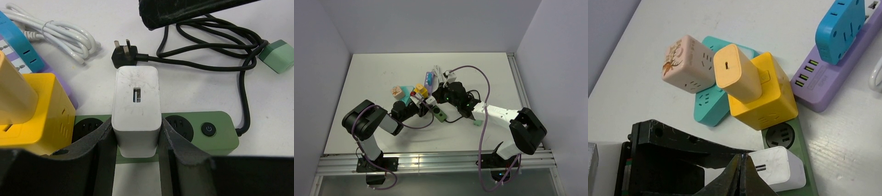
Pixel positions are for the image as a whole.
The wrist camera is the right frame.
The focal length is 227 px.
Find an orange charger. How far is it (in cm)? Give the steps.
Location: (737, 73)
Opposite edges: (715, 54), (758, 97)
Apparent size = √((758 − 715)² + (97 − 54)²) = 61 px
Physical size ≈ 5.8 cm
Distance = focal length × physical size / apparent size = 227 × 5.8 / 61 = 21.6 cm
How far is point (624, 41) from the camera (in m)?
0.563
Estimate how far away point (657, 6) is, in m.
0.535
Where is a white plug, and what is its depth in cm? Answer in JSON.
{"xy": [779, 167], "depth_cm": 19.0}
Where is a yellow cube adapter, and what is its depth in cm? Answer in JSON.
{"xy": [771, 94], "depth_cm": 22.4}
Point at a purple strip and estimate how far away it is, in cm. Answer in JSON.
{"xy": [832, 73], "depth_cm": 26.5}
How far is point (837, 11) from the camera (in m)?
0.218
